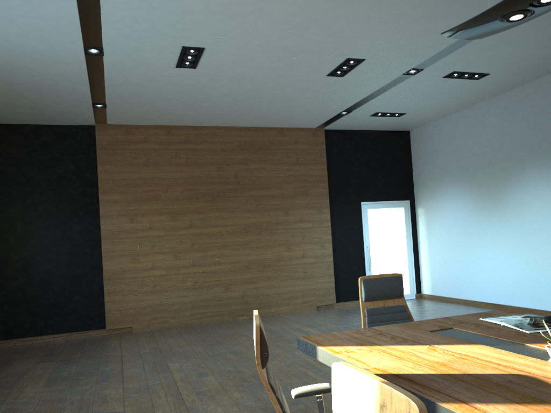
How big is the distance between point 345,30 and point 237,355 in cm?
414

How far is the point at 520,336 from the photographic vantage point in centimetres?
280

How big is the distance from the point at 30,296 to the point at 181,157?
3512mm

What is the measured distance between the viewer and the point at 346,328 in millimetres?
7515

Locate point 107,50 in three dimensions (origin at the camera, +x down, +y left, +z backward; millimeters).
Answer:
(-2005, 1896, -5376)

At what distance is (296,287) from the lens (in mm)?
9466

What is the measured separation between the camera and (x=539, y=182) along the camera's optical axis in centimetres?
747

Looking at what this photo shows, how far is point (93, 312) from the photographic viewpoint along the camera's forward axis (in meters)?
8.34

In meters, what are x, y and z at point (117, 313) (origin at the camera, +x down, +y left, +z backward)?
(1.50, 2.77, -8.37)

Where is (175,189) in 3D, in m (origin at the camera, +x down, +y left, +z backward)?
(-0.73, 1.85, -8.79)

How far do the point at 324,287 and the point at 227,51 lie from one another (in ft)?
17.8

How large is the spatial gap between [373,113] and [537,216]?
3329mm

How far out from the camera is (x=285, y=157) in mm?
9519

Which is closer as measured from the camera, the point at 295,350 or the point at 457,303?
the point at 295,350

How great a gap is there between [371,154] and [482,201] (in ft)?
8.51

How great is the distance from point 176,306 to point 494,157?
623 cm

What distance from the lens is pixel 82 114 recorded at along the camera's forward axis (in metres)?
7.76

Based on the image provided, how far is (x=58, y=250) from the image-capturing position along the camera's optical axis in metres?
8.20

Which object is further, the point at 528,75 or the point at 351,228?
the point at 351,228

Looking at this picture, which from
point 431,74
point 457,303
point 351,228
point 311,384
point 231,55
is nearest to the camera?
point 311,384

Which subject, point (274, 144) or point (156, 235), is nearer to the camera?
point (156, 235)

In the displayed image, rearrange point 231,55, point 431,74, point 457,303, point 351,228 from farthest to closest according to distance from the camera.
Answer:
1. point 351,228
2. point 457,303
3. point 431,74
4. point 231,55

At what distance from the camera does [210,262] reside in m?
8.93
